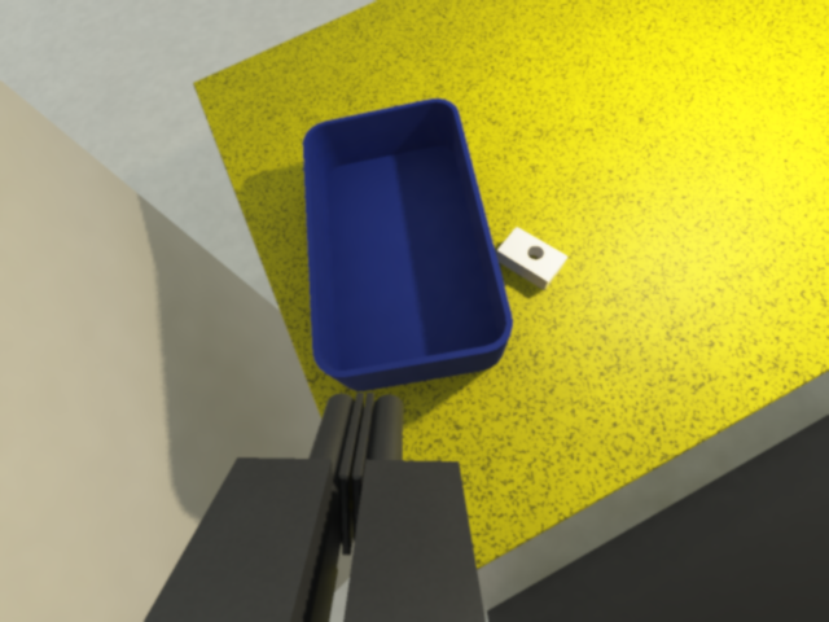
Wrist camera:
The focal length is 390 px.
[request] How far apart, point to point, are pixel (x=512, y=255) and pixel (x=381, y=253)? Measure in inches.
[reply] 6.2
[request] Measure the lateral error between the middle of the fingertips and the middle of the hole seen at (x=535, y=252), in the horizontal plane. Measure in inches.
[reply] 9.4
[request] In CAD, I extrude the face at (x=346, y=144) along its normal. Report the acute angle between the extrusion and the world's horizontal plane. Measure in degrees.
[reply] 0
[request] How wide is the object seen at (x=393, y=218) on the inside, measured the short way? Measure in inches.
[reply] 7.0
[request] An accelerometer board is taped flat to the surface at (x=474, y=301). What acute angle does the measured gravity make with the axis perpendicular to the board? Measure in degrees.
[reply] 0
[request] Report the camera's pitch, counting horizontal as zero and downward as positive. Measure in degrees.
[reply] 68
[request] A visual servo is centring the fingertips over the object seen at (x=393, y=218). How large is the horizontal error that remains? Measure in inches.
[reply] 9.2
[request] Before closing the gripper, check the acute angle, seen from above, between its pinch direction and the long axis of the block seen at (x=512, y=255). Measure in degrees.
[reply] 39
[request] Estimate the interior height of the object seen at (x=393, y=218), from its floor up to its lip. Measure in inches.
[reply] 2.7
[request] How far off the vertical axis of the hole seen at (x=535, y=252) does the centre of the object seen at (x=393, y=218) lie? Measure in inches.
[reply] 6.1
